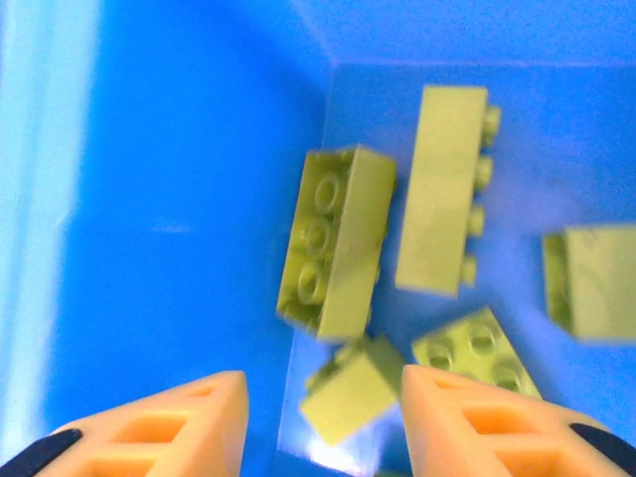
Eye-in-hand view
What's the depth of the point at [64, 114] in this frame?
Maybe 6.7cm.
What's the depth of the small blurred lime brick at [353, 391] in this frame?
Maybe 12.8cm.
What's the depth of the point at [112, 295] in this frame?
Maybe 7.9cm.
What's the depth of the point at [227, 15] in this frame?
Maybe 9.6cm.
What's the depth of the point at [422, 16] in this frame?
Maybe 12.2cm.
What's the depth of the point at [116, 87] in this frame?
Maybe 7.1cm.
